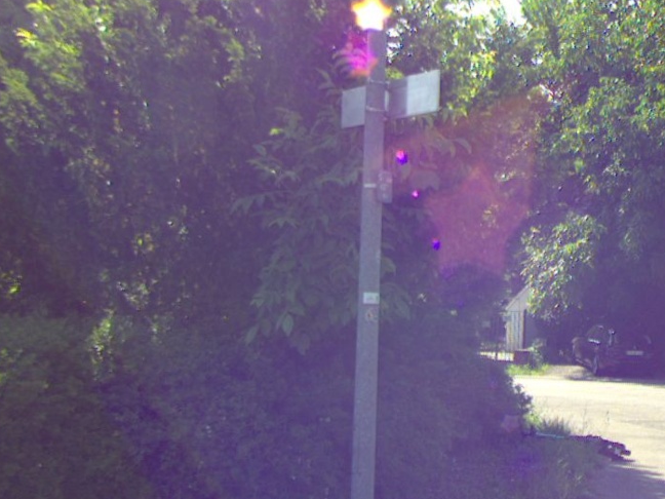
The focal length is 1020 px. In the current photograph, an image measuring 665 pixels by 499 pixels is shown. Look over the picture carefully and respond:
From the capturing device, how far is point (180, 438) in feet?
22.4

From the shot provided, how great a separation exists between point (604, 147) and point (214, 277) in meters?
26.0

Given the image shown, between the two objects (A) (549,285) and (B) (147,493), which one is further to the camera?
(A) (549,285)

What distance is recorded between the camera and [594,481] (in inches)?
378

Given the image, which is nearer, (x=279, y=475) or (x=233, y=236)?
(x=279, y=475)

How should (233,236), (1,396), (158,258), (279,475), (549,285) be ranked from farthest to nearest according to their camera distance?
(549,285)
(158,258)
(233,236)
(279,475)
(1,396)

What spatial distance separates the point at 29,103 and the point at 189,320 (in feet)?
6.90

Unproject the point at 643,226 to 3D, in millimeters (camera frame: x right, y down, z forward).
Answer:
(8812, -664, 28096)

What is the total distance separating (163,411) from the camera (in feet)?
22.9

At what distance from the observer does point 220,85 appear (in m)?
7.50

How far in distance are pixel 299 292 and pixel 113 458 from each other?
1.60 m

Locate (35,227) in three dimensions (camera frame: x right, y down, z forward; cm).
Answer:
(-250, -16, 919)

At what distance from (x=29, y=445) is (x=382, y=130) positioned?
3019 millimetres

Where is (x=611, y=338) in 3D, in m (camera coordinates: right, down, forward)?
(8.00, 2.43, 28.40)

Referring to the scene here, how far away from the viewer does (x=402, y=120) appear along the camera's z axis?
690 cm

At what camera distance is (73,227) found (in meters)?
8.61

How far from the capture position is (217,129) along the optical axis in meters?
8.01

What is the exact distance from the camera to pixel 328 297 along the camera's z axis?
6877 millimetres

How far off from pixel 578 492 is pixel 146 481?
4.02 metres

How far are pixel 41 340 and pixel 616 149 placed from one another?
88.4 ft

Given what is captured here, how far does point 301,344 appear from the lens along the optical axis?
26.4 feet

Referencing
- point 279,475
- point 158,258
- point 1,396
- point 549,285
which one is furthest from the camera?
point 549,285

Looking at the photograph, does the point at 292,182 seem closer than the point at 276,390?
No
